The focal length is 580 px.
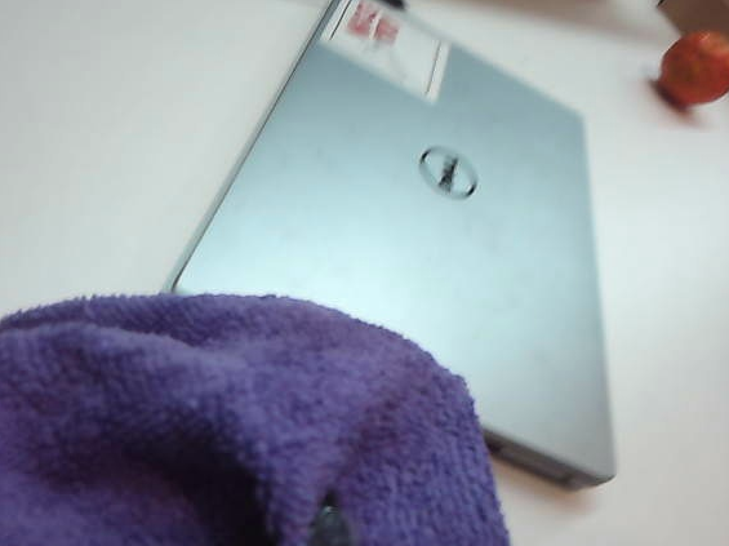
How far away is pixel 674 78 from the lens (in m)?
0.645

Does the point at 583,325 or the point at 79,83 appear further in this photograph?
the point at 583,325

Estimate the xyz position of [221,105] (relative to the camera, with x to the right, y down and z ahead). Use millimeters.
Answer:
(-85, -99, 346)

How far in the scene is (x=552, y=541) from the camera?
0.273 metres

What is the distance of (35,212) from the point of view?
256mm

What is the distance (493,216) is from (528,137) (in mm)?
107

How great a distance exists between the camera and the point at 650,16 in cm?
82.2

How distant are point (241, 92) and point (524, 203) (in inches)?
7.60

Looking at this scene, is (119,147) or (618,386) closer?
(119,147)

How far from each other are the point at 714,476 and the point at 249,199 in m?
0.307

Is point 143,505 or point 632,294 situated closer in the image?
point 143,505

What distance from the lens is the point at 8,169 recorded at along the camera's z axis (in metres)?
0.262

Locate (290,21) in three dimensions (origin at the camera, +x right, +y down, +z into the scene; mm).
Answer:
(-54, -184, 428)

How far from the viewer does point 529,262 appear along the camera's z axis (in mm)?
349

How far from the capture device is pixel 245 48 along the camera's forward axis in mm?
386

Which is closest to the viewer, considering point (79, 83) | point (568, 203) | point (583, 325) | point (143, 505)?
point (143, 505)

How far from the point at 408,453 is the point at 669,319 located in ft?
1.217

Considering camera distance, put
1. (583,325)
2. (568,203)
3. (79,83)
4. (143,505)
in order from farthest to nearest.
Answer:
(568,203) > (583,325) > (79,83) > (143,505)

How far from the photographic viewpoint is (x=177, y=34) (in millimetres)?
365

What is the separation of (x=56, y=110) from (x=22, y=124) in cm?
1.9

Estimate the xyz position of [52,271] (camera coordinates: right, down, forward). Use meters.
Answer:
(-0.130, -0.001, 0.244)

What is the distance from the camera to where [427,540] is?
0.321 feet

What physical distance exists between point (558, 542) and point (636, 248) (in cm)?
25.8
